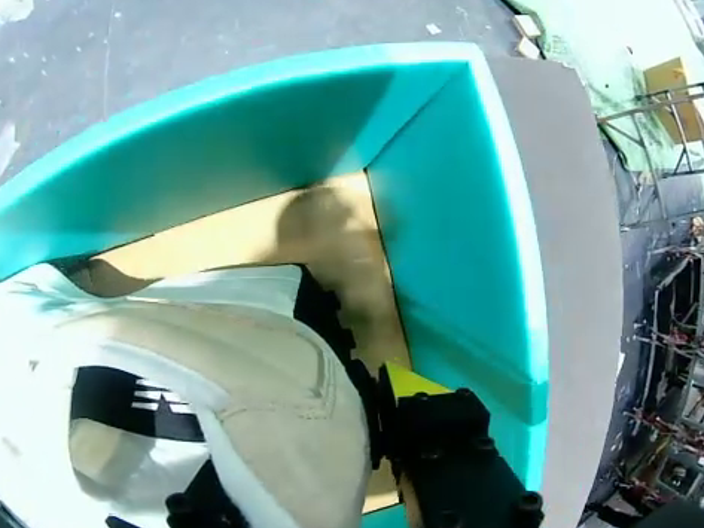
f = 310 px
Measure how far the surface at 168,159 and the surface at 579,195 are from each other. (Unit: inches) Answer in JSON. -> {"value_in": 12.4}
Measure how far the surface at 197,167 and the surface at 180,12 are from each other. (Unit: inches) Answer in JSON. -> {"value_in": 53.3}
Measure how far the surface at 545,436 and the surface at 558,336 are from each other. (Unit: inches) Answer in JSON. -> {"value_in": 8.1}
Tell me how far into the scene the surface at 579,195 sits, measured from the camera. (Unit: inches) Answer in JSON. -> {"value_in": 9.3}
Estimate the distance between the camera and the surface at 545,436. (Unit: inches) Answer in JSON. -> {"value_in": 3.3}
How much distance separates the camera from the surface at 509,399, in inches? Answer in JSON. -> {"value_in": 3.7}
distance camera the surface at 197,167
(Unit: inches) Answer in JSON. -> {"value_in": 3.8}
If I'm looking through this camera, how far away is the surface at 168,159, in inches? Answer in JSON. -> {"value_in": 3.1}
